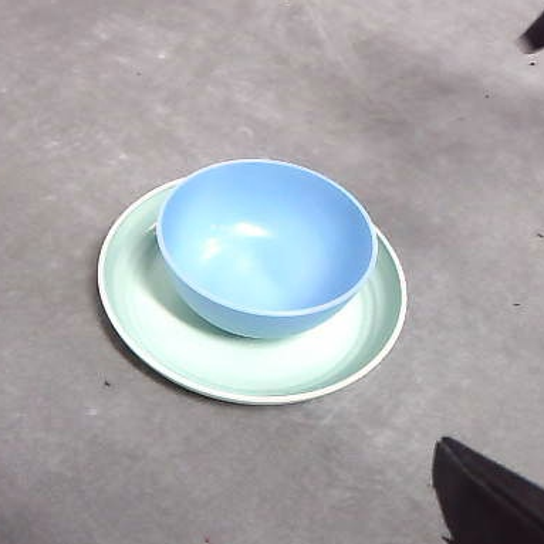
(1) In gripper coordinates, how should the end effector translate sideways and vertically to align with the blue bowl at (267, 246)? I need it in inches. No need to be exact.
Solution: right by 2in / down by 2in
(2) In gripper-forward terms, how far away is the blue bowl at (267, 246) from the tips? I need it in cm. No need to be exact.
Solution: 34cm
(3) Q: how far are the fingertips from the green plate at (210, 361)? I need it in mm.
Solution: 275mm
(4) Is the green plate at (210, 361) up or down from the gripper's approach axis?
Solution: down
